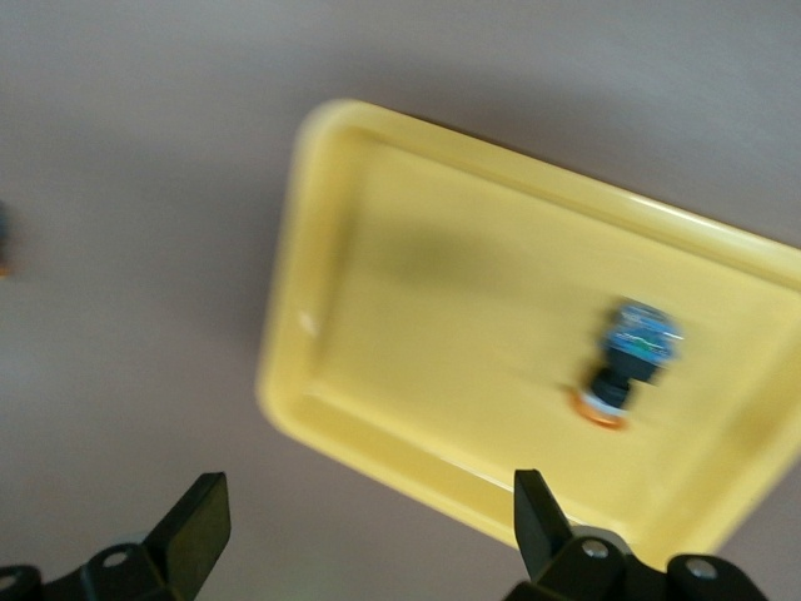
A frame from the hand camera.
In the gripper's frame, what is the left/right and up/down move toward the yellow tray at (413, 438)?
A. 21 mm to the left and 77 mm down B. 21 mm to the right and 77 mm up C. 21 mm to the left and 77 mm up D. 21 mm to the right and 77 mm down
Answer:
D. 21 mm to the right and 77 mm down
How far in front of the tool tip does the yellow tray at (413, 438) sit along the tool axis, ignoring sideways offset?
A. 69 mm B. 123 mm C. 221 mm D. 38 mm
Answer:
C. 221 mm
